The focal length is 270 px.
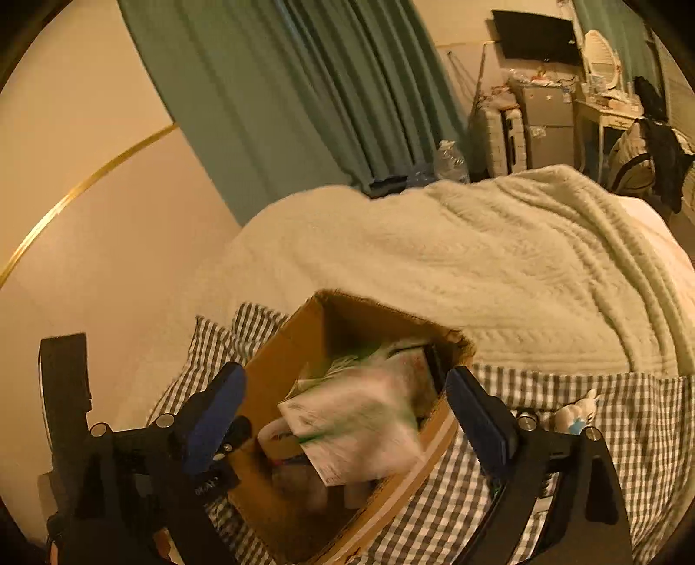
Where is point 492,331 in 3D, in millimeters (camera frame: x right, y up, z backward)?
(215, -55, -352)

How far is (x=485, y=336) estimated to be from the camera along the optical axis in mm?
352

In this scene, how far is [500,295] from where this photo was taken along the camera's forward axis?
385mm

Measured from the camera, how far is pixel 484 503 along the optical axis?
19.6 cm

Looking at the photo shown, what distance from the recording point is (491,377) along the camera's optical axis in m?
0.313

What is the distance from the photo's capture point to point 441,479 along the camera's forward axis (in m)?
0.240

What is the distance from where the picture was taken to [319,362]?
0.357 m

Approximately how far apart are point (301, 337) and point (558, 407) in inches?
14.24

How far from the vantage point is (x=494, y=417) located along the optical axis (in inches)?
3.06

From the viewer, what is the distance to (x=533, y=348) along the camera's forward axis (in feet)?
1.020

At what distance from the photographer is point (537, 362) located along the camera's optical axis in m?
0.298

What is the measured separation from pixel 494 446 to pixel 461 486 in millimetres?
240

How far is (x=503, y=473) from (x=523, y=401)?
293mm

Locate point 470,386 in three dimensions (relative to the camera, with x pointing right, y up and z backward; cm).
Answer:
(5.1, -3.8, -9.8)

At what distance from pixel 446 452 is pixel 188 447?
0.296 meters

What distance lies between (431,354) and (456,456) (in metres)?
0.141

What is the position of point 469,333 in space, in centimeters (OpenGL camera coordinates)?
(17.9, -5.7, -36.2)
